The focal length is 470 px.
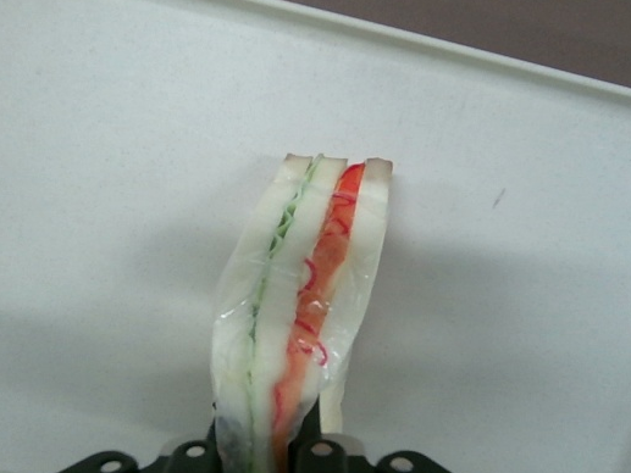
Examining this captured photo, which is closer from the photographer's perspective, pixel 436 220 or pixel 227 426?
pixel 227 426

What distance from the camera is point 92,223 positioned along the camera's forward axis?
0.710 feet

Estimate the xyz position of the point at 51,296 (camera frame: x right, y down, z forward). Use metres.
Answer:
(-0.126, 0.029, 0.221)

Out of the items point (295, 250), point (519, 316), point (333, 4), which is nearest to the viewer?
point (295, 250)

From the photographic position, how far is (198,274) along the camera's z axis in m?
0.22

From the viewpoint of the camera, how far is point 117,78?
8.16 inches

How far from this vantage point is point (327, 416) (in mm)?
154

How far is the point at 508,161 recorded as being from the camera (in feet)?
0.70

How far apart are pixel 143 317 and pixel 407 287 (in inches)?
4.97

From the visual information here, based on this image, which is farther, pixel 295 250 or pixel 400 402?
pixel 400 402

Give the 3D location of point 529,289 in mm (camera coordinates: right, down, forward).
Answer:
(101, 25, 223)

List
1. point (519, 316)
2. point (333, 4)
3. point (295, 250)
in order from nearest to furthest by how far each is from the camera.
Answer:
point (295, 250) < point (333, 4) < point (519, 316)

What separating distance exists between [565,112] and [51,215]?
236mm

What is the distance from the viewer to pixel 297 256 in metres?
0.16

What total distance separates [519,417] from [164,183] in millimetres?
206

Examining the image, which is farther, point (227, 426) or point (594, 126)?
point (594, 126)

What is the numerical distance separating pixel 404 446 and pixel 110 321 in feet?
0.52

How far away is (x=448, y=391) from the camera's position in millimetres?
231

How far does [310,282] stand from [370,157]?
0.08 meters

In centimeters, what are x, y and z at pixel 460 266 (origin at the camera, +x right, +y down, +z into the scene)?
(6.8, 1.4, 22.1)

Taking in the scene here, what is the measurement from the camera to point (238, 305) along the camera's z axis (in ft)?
0.49

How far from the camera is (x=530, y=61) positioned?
20.9 centimetres

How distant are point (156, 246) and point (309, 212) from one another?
0.08 metres
